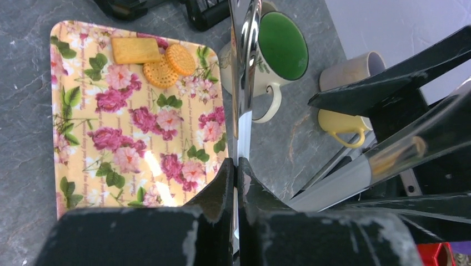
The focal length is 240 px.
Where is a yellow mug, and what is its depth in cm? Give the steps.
Pixel: (338, 123)
Endpoints: (319, 125), (364, 133)
Size in the image = √((364 - 319)² + (133 - 125)²) = 46 px
Actual size ≈ 9.2 cm
Depth = focal length · actual size / size in the image = 240 · 9.2 / 46 = 48.0 cm
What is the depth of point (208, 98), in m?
0.378
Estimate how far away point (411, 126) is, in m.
0.196
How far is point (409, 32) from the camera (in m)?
0.556
